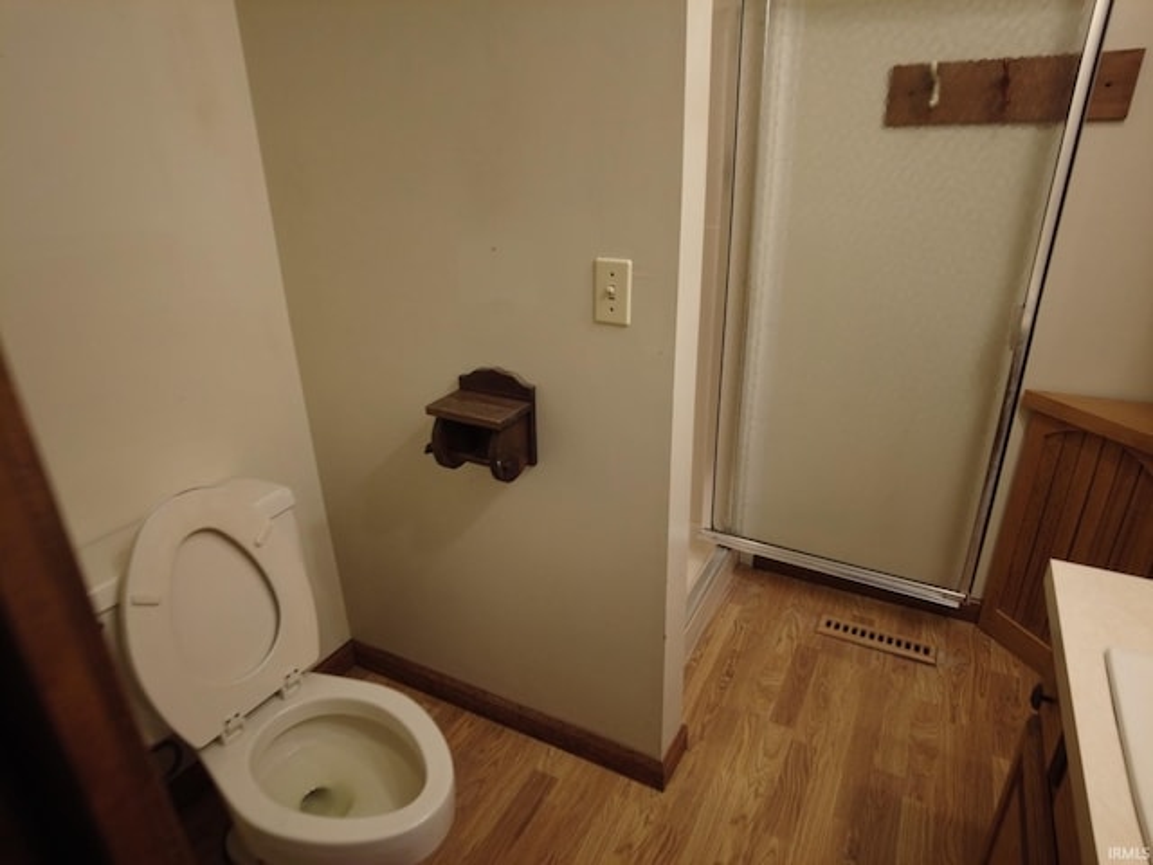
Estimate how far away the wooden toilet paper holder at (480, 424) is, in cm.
136.3
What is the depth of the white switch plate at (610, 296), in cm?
118.6
